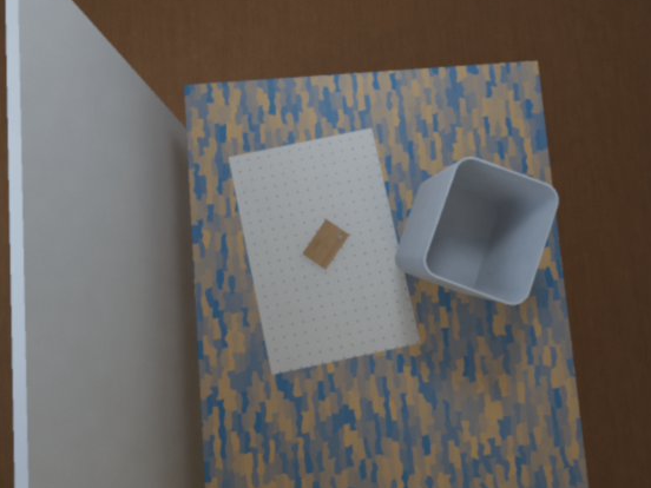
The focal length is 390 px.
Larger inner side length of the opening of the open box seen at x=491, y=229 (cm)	28.5
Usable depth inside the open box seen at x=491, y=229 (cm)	26.1
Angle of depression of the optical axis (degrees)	86
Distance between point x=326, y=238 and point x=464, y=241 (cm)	41.0
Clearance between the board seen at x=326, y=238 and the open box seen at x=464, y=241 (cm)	14.8
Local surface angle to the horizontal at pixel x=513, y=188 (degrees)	90
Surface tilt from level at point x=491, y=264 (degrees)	90
